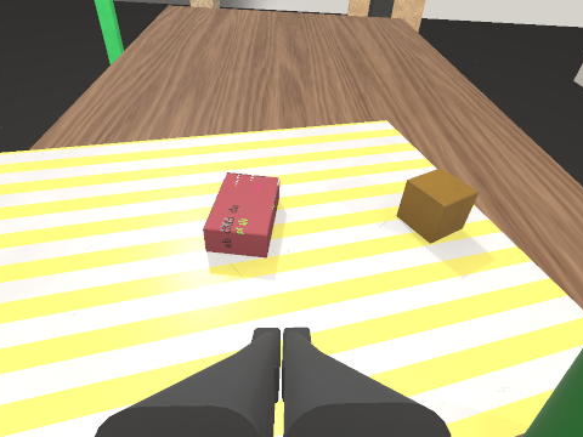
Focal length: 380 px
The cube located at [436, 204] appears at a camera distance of 11 inches.
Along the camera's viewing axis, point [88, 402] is 8 inches out.
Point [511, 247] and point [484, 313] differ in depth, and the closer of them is point [484, 313].
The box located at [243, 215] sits 11 inches from the camera.
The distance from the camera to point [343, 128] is 17 inches.
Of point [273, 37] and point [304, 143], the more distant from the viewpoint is point [273, 37].
